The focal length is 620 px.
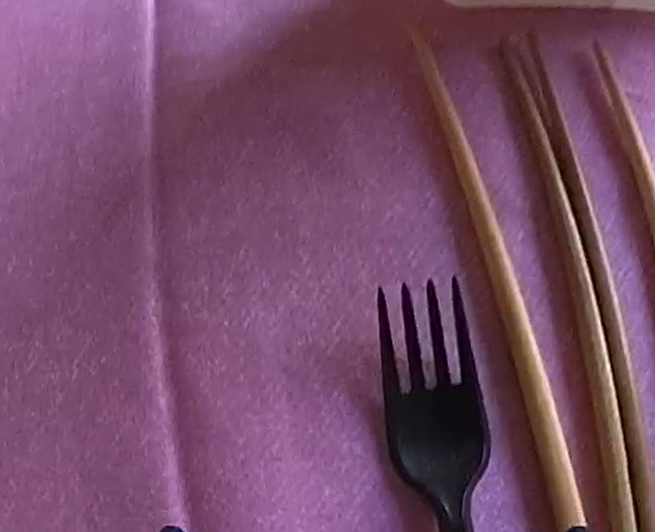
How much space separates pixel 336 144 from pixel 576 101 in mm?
80

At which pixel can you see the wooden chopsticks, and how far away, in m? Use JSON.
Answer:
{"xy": [593, 308], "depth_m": 0.158}

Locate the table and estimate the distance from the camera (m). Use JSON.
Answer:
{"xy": [58, 248], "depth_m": 0.188}

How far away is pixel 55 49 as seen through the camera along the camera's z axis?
0.739ft

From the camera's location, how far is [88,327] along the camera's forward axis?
175 millimetres

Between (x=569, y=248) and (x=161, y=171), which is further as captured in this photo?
(x=161, y=171)

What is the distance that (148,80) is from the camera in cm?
21.0

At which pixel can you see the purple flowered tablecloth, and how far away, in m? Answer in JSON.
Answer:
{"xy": [280, 147], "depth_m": 0.192}

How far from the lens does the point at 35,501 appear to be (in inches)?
6.18

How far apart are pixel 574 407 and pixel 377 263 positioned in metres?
0.067

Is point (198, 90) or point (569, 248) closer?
point (569, 248)

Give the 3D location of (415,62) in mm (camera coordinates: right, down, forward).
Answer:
(28, -69, 200)

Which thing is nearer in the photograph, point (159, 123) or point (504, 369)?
point (504, 369)

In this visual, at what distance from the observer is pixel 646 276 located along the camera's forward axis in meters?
0.164

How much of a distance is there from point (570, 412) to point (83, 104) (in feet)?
0.629

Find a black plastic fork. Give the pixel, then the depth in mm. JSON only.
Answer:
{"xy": [448, 520], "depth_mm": 141}

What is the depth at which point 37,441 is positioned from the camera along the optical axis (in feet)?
0.537

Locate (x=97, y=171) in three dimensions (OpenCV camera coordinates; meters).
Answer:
(-0.077, -0.034, 0.197)

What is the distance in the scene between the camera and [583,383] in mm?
154

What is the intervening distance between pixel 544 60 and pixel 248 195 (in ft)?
0.359

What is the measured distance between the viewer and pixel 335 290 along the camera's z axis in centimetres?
17.1
